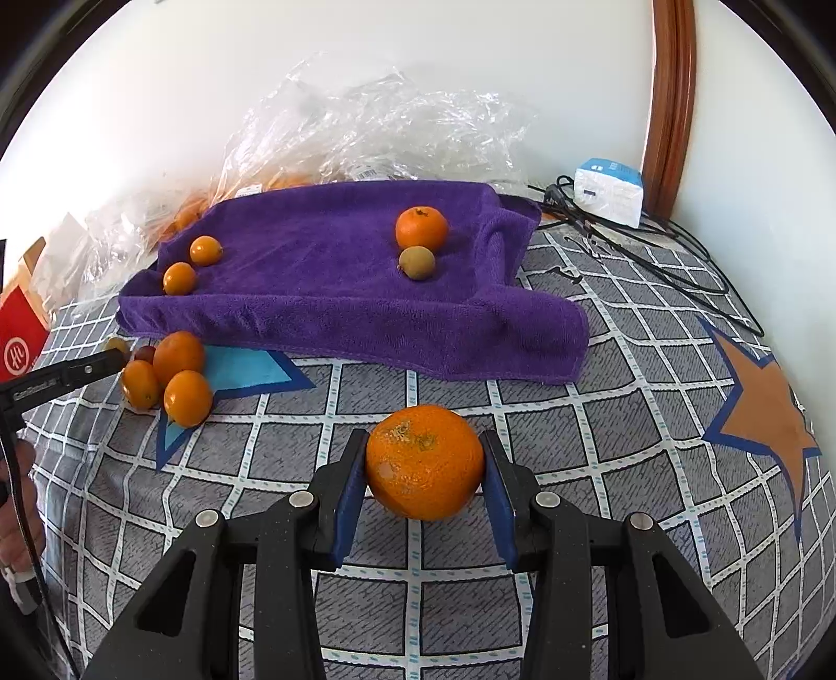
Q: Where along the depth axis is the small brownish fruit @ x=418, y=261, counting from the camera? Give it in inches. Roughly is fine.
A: Roughly 8 inches.
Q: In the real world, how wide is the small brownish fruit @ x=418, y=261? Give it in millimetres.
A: My estimate is 26 millimetres.
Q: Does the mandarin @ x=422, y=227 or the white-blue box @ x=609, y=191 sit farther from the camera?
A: It's the white-blue box.
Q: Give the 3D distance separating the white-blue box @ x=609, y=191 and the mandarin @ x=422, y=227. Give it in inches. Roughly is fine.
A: Estimated: 10 inches.
